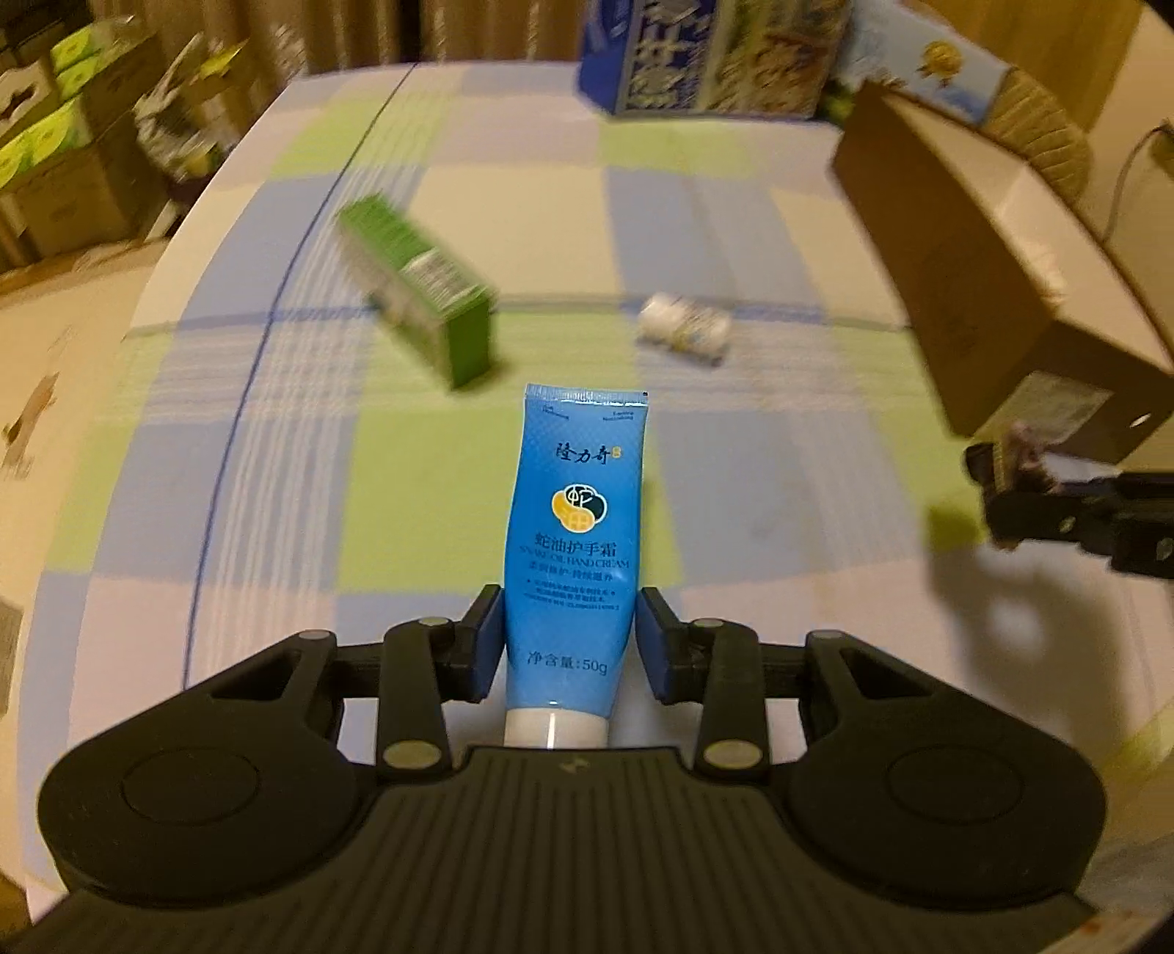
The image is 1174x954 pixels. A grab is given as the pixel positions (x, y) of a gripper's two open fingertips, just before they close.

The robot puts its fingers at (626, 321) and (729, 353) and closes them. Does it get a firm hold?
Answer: Yes

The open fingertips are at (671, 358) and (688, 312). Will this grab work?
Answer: Yes

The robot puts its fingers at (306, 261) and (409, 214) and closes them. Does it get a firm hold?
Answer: No

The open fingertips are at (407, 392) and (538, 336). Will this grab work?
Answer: No

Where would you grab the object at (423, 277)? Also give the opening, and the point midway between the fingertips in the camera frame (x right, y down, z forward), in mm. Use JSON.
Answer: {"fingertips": [[388, 352], [497, 298]], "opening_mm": 65, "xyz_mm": [-66, -73, 269]}

